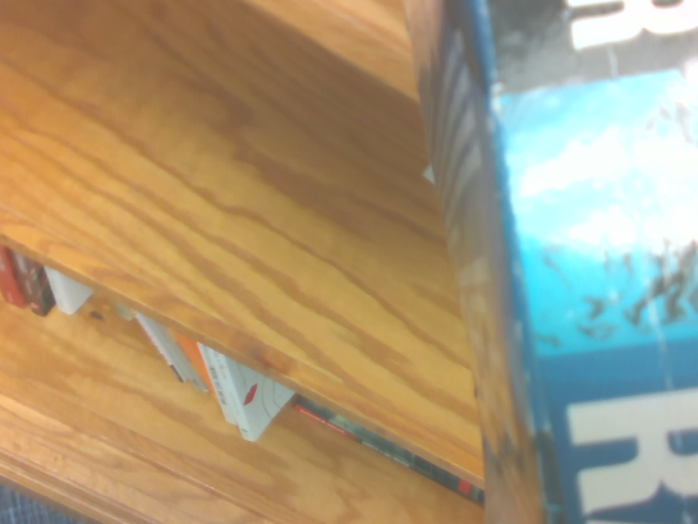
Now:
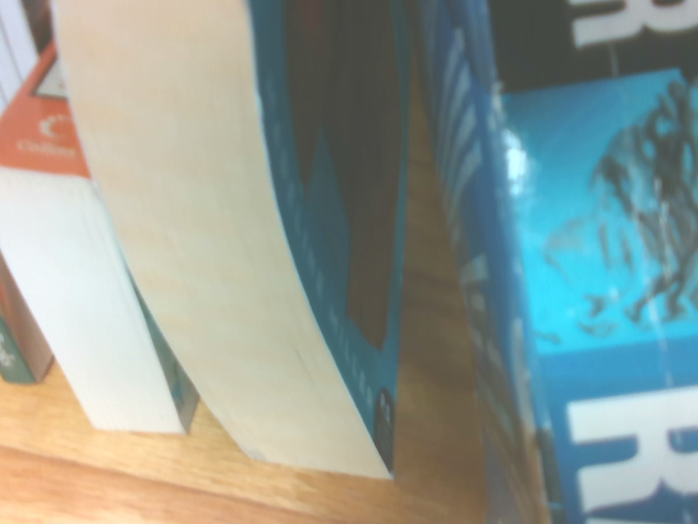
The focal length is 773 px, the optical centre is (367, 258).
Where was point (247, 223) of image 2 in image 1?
out of view
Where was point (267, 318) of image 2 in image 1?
out of view
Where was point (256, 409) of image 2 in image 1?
out of view
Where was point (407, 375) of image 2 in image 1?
out of view
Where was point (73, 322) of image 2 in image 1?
out of view
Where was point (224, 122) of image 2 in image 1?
out of view
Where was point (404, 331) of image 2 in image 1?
out of view
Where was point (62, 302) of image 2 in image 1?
out of view
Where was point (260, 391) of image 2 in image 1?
out of view
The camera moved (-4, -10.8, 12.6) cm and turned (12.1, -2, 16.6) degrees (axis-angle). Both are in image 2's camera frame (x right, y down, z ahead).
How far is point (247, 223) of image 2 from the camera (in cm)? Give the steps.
Match in image 1: out of view, so can't triangulate
Estimated depth ≈ 13.4 cm
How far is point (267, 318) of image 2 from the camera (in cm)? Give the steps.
Match in image 1: out of view, so can't triangulate
Estimated depth ≈ 15.0 cm
